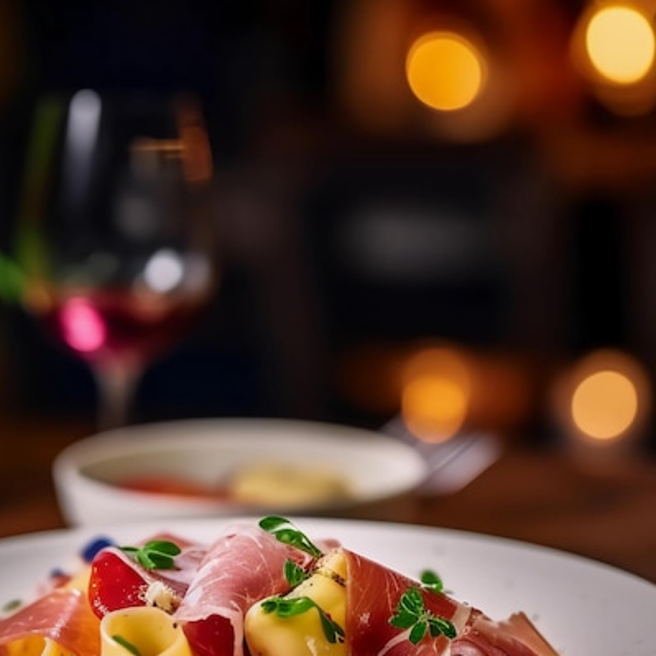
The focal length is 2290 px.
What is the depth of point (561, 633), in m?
0.710
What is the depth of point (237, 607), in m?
0.635
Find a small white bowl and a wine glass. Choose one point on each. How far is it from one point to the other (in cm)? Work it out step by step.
Small white bowl: pixel (221, 462), depth ≈ 99.0 cm
Wine glass: pixel (117, 232), depth ≈ 103.8 cm
Gap across the image ≈ 11.4 cm
Depth gap = 103.8 - 99.0 = 4.8 cm
Total distance = √(gap across the image² + depth gap²) = √(11.4² + 4.8²) = 12.4 cm
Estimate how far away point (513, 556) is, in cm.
75.1
